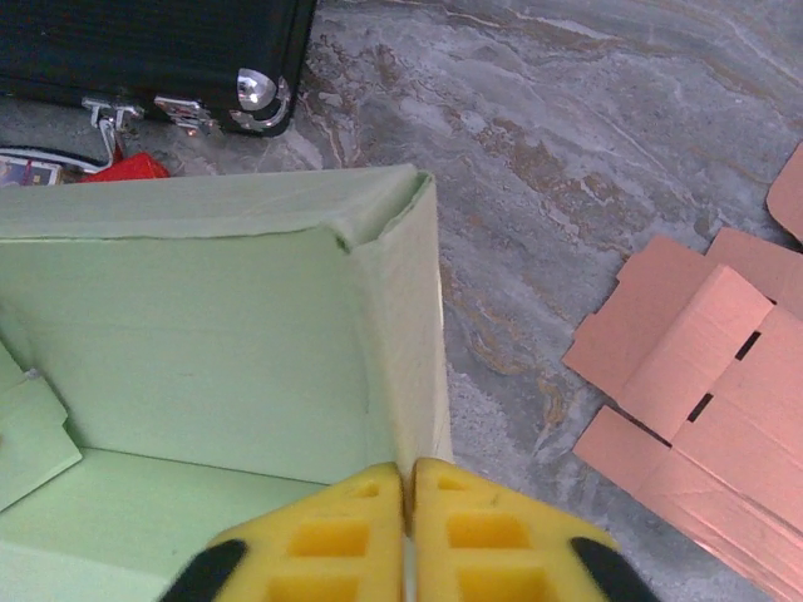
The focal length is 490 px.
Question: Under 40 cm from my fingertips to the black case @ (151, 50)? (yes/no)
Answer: Yes.

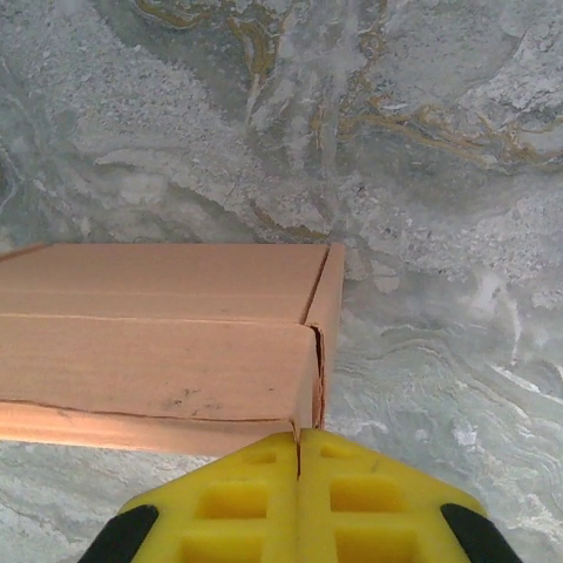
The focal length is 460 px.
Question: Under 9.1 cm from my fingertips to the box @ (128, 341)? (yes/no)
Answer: Yes.

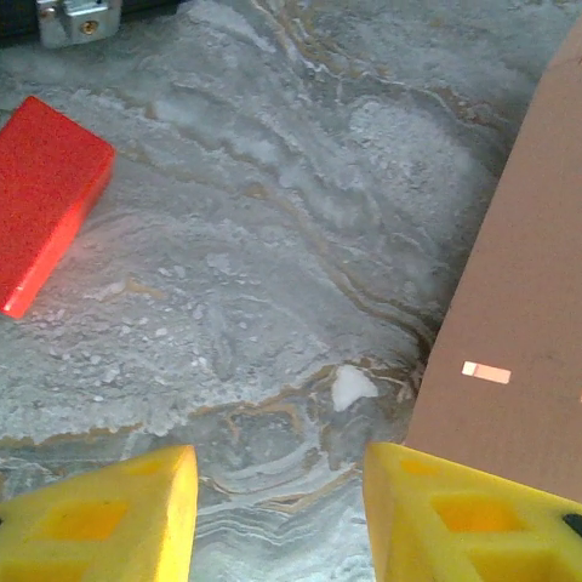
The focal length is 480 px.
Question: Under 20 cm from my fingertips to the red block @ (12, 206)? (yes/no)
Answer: Yes.

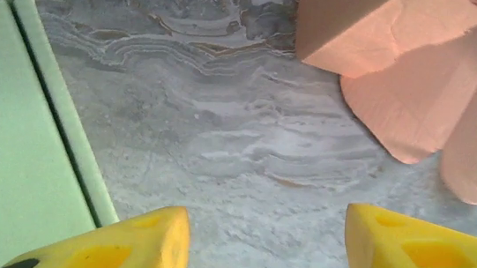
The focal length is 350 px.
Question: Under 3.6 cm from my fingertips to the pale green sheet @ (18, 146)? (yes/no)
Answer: No.

